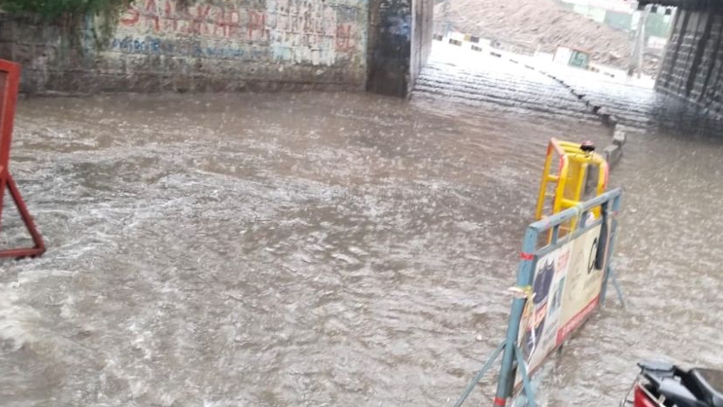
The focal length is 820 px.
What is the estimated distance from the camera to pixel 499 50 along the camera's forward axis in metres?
51.2

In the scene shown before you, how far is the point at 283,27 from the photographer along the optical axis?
1484cm

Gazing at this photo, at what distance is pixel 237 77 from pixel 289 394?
10594 millimetres

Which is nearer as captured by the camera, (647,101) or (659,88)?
(647,101)

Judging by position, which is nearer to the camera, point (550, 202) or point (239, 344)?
point (239, 344)

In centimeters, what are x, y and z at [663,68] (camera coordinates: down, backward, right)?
(-566, -3360, 1266)

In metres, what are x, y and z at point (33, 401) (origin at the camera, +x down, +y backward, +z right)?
(0.92, -3.96, -1.52)

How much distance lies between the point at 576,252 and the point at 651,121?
16761mm

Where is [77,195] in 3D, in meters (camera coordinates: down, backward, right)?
(-0.07, -7.25, -2.45)

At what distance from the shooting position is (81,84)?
11852mm

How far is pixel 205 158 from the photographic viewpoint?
9350 mm

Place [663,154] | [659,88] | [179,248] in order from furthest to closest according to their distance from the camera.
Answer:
[659,88] > [663,154] > [179,248]

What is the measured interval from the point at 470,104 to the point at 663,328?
1276 cm

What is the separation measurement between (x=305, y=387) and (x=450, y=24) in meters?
61.8

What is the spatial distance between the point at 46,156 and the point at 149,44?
15.6 ft

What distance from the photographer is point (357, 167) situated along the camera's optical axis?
33.2ft

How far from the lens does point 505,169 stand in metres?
11.2

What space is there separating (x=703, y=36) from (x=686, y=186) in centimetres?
1727

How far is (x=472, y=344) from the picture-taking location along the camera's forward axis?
17.3 ft

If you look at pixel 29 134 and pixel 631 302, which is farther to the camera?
pixel 29 134

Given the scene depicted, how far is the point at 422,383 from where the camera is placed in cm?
467

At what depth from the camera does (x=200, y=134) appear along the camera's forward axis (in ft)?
34.7

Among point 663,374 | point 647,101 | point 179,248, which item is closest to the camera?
point 663,374
